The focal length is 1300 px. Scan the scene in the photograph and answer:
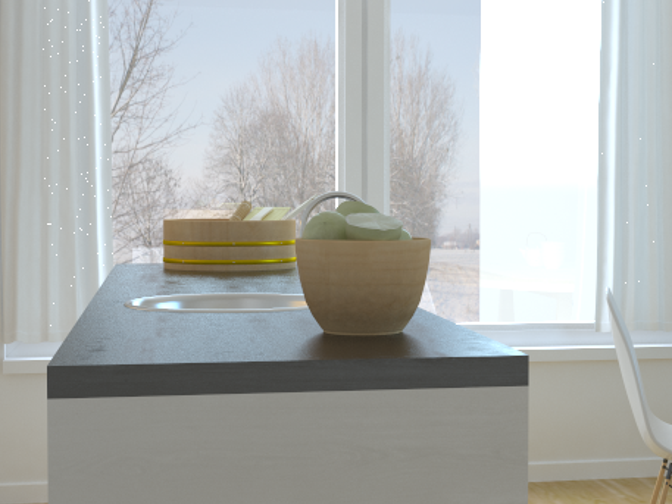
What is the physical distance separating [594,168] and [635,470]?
1259mm

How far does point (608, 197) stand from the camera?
518 centimetres

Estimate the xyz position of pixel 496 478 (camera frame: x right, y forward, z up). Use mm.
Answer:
(207, 1673, -293)

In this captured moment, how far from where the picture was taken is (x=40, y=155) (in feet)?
15.9

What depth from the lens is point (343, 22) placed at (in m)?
5.14

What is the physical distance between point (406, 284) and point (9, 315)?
3.19 meters

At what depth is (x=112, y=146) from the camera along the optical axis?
5.06 meters

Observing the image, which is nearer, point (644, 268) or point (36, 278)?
point (36, 278)

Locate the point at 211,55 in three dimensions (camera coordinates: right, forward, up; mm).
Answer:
(-481, 5093, 764)

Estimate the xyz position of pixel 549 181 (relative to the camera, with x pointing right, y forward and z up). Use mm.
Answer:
(874, 5287, 290)

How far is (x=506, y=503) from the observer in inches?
66.0

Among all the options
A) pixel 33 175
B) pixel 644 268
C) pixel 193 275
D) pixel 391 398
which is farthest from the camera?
pixel 644 268

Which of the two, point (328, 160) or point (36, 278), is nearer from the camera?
point (36, 278)

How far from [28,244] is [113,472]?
334cm

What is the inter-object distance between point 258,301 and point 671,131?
295 centimetres

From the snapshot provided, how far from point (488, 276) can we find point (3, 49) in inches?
81.0

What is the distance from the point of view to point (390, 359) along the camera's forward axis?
5.41 feet

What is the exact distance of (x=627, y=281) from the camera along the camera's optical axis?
5.18 m

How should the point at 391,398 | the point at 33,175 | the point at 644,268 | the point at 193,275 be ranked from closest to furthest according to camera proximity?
1. the point at 391,398
2. the point at 193,275
3. the point at 33,175
4. the point at 644,268

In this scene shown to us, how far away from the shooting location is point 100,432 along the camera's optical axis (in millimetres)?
1605

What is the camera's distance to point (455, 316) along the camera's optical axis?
17.3ft

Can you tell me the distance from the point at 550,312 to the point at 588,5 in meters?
1.27

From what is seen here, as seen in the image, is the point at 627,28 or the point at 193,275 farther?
the point at 627,28
